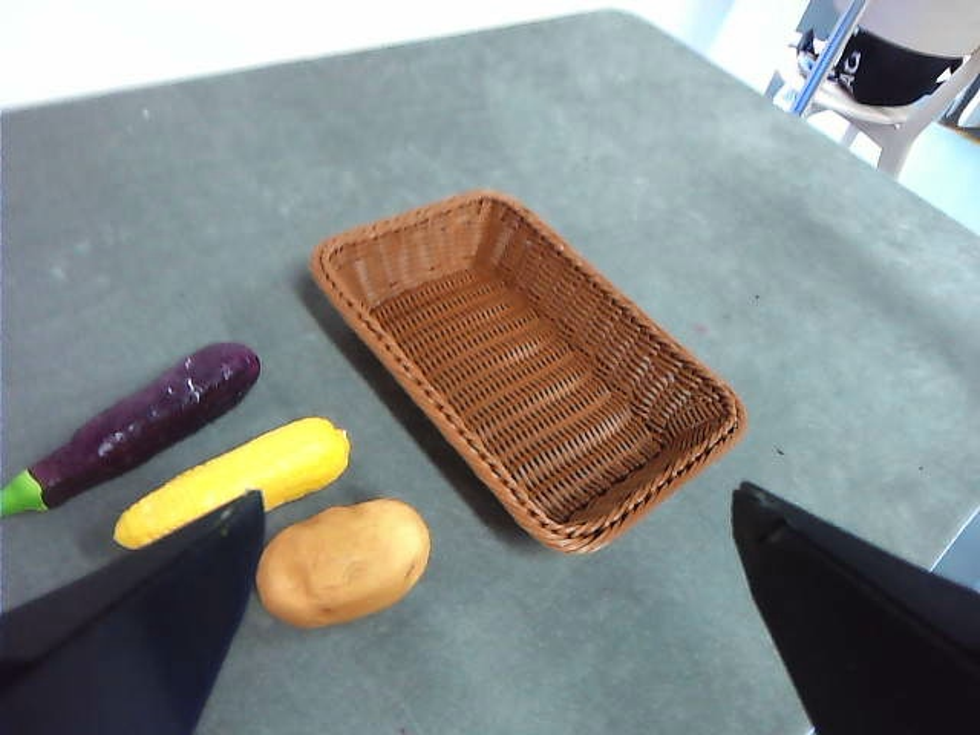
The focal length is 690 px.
Prompt: I need to point straight at the tan potato. How much left/right, how much up/down? Answer in millimeters. A rough figure will do. Digits only. Count right and down as positive.
Response: [-84, 149]

Prompt: How far is the purple eggplant beyond where the jaws currently end, along the gripper axis? Answer in millimeters. A rough figure will do. Digits only.
Response: 267

Prompt: Give the along-axis distance from the fingertip plane to the brown wicker basket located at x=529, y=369. Answer in millimeters. A rough figure will do. Digits only.
Response: 396

Prompt: Lateral shift needed to align the end effector with the brown wicker basket? Answer in millimeters. A rough figure will do. Digits only. Use signs: + is right.
Response: 21

Prompt: The purple eggplant right of the gripper? (yes/no)
Response: No.

Prompt: How far in front of the tool tip does the tan potato sit along the approach axis, ignoring sideways offset? Answer in millimeters. A rough figure will do. Digits only.
Response: 189

